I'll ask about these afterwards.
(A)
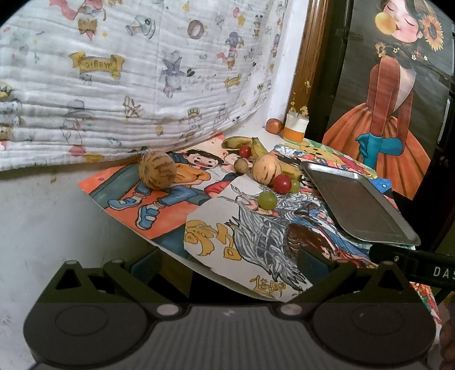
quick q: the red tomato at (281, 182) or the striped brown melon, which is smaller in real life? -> the red tomato
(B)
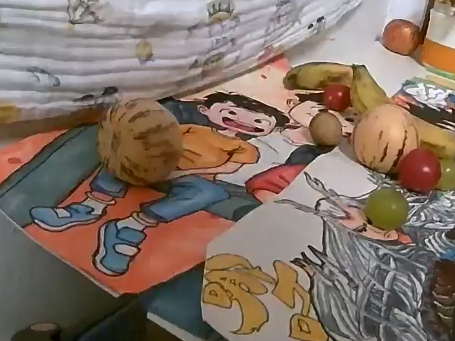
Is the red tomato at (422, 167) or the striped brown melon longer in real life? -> the striped brown melon
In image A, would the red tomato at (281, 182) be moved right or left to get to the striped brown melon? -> left
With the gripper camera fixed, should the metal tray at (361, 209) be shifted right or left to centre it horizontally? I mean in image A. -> left
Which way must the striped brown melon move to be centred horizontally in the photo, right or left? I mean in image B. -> left
